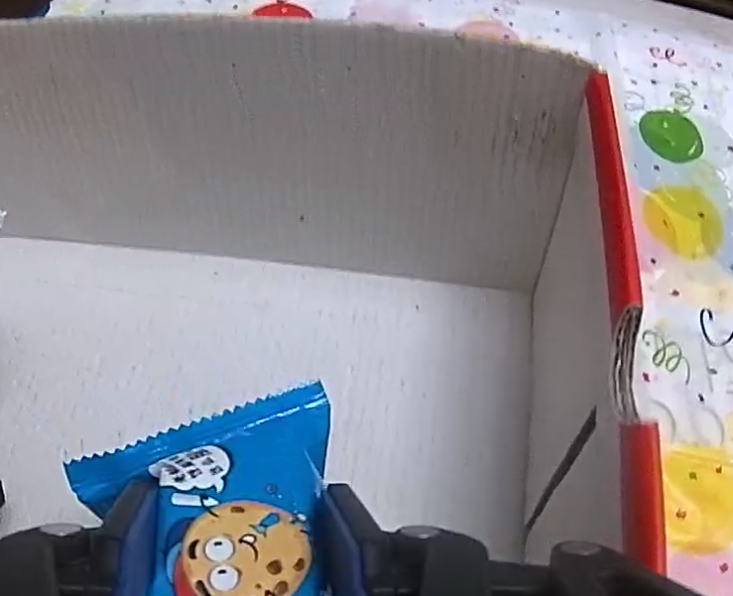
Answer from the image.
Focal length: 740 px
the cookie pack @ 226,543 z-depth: 5.0 in
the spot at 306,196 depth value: 10.4 in
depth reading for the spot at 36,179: 10.6 in
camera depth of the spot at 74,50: 8.9 in
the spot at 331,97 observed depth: 9.1 in
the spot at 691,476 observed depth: 9.5 in
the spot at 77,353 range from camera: 10.3 in
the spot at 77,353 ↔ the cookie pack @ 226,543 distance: 6.3 in
